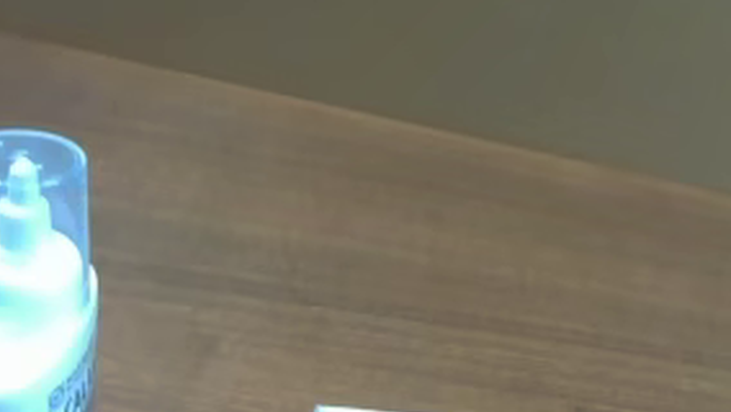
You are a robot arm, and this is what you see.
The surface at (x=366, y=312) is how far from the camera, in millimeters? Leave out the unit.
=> 414
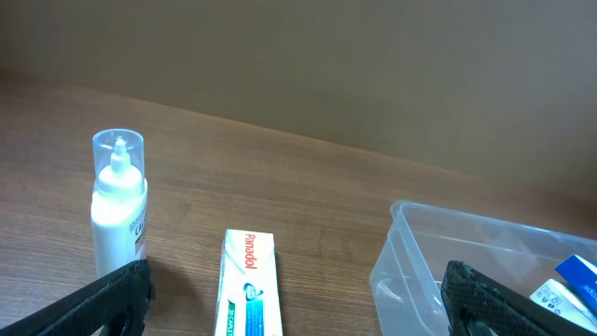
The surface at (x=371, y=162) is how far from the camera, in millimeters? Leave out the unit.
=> 599
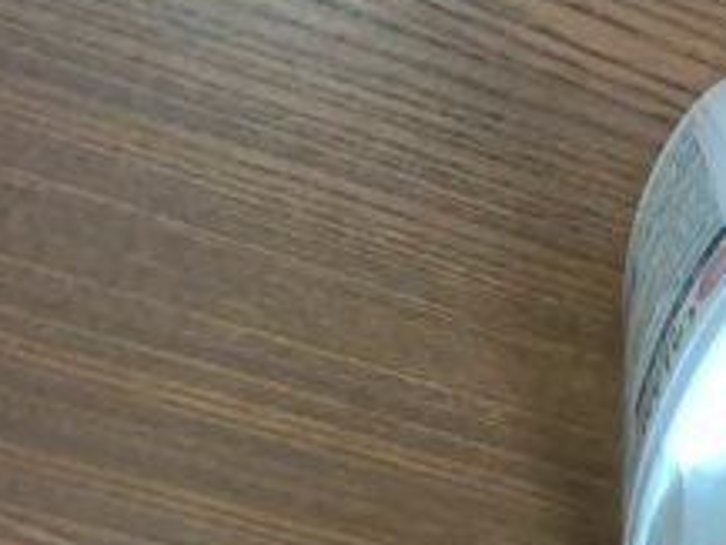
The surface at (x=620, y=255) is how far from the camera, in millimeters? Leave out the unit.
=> 184
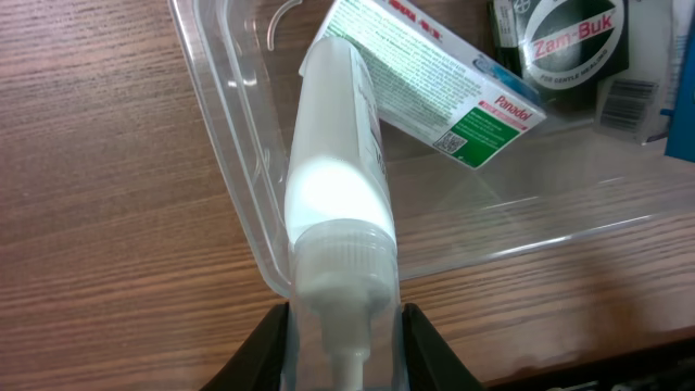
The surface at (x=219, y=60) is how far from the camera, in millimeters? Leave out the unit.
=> 193
